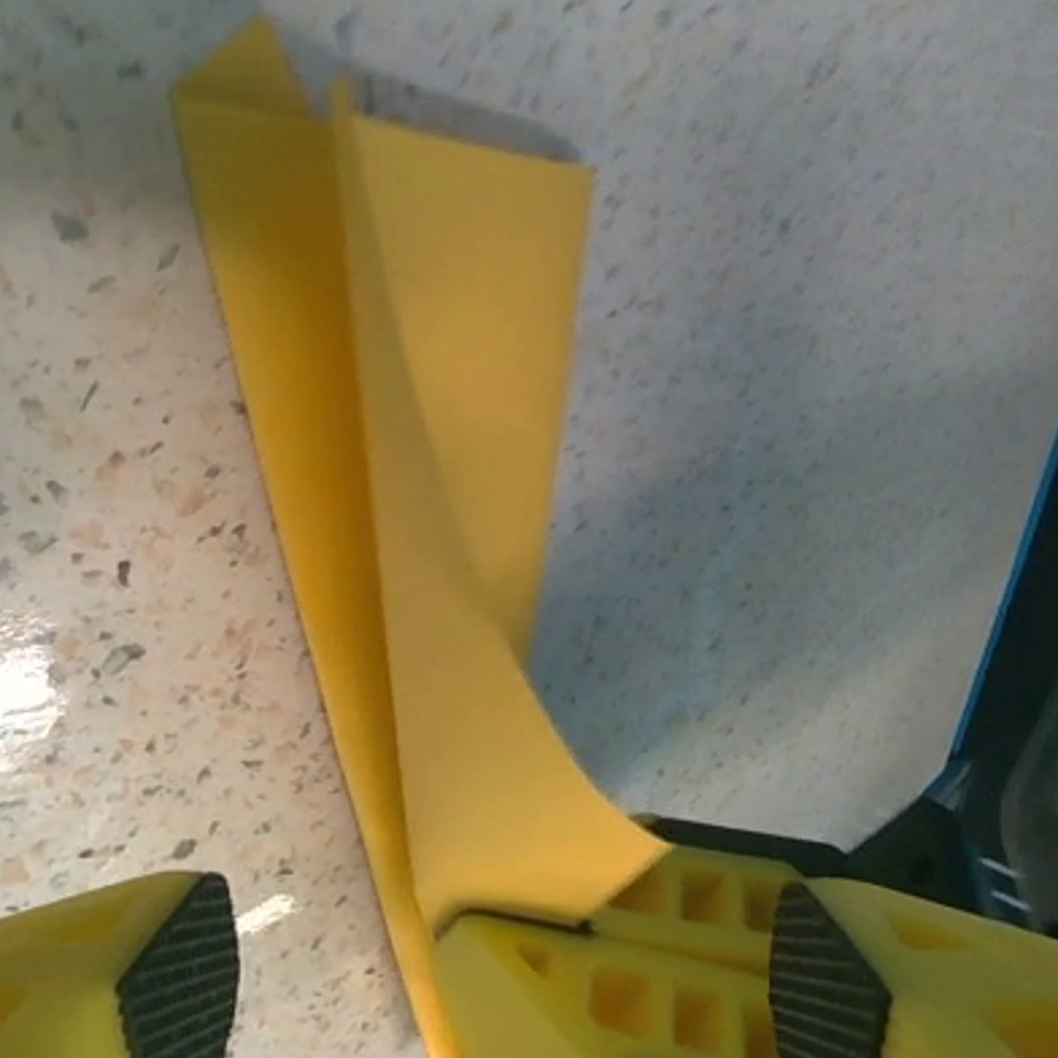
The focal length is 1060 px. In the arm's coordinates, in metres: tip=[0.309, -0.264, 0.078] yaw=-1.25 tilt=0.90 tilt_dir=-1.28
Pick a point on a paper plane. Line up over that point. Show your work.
Paper plane: pixel (435, 352)
Going straight down, the gripper lands at: (82, 653)
Error right in the picture ≈ 0.063 m
Error up in the picture ≈ 0.023 m
Picture right, in the arm's axes = (cos(yaw), sin(yaw)) = (cos(-1.25), sin(-1.25)) = (0.315, -0.949)
Picture up, in the arm's axes = (-sin(yaw), cos(yaw)) = (0.949, 0.315)
Move = error right × picture right + error up × picture up = 0.063 × (0.315, -0.949) + 0.023 × (0.949, 0.315) = (0.042, -0.053) m
Target = tip + move = (0.309, -0.264) + (0.042, -0.053) = (0.351, -0.317) m
Distance to move = √(0.042² + (-0.053)²) = 0.068 m
Lined up to begin with (within 0.02 m)? 0.068 ≥ 0.02, so no
